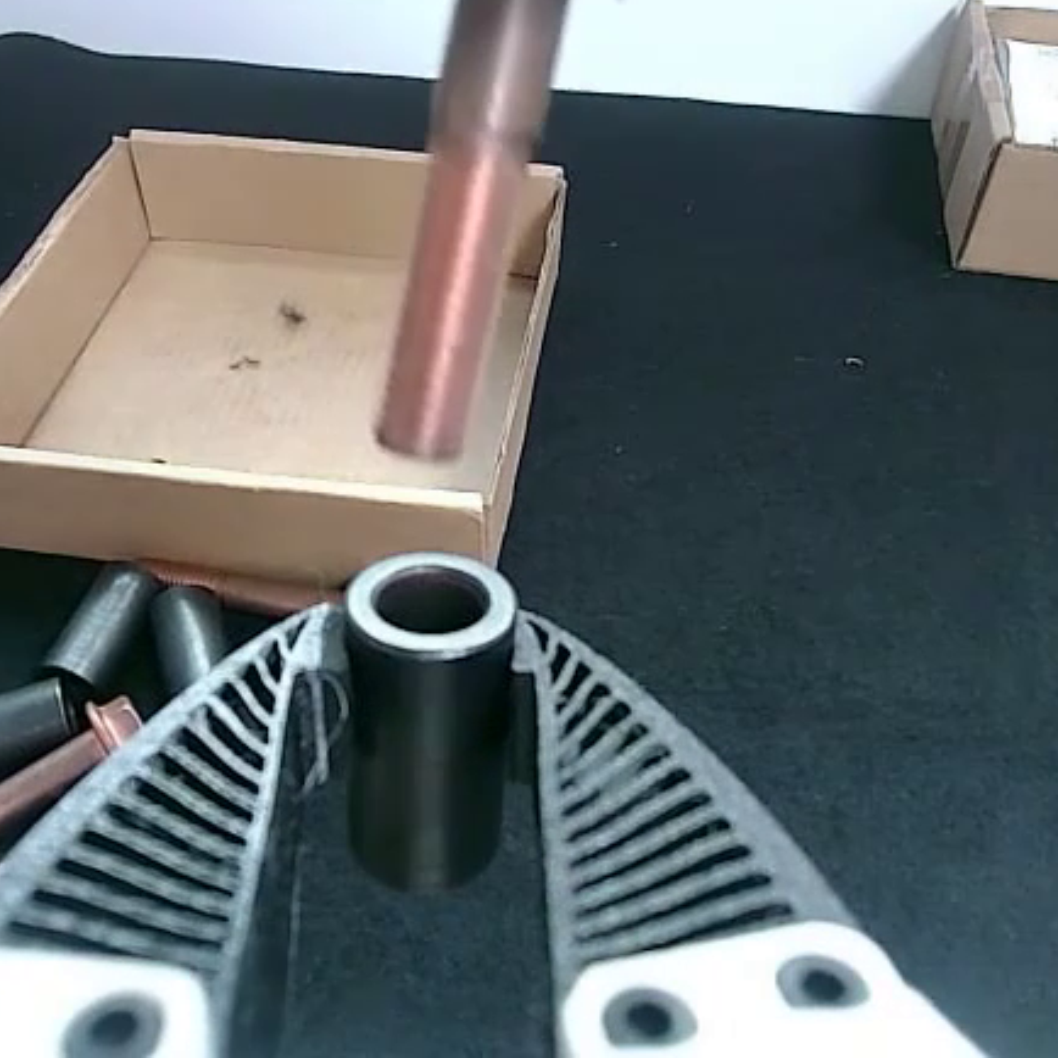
width (the dark metal cylinder sleeve) ... 0.017 m
the dark metal cylinder sleeve real-world length ... 0.040 m
the dark metal cylinder sleeve observed depth ... 0.120 m
